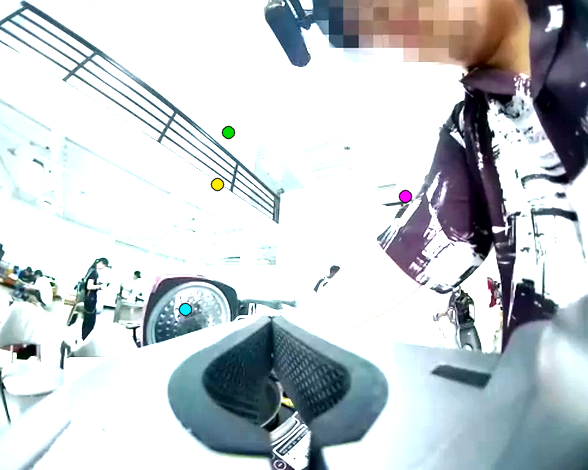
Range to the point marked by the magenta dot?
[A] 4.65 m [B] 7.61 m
[B]
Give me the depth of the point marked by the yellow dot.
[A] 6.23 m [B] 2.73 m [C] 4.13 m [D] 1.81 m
[B]
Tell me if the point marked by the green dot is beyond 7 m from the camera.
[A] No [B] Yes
[A]
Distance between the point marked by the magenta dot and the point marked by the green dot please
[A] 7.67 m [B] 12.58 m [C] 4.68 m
[A]
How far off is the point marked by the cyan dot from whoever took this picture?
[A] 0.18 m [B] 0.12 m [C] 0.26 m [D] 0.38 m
[D]
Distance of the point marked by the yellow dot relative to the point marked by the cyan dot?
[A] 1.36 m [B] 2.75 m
[B]
